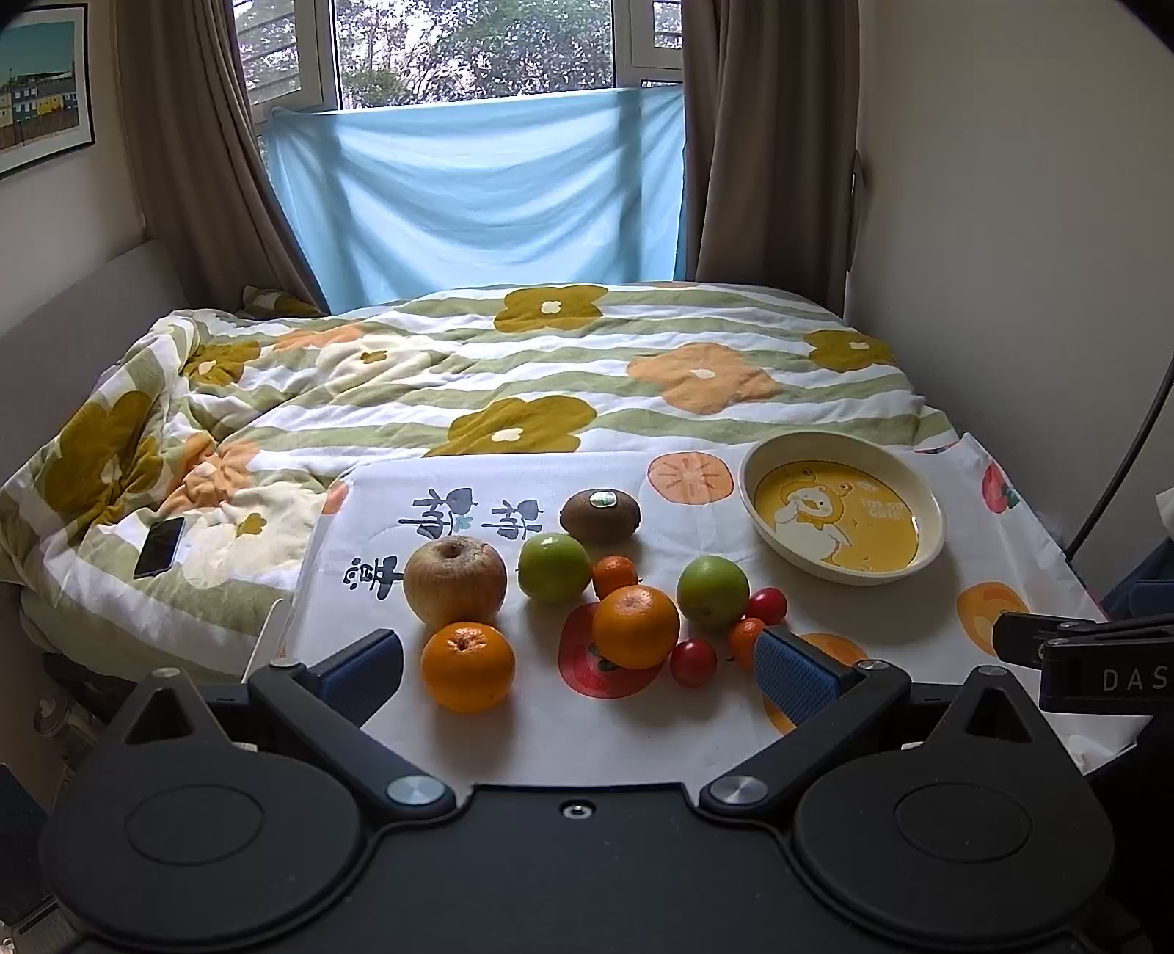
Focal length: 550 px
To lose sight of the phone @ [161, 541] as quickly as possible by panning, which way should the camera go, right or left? right
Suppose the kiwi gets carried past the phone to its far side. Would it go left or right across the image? left
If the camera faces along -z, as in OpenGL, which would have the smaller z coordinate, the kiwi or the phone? the phone
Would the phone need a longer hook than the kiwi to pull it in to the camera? yes
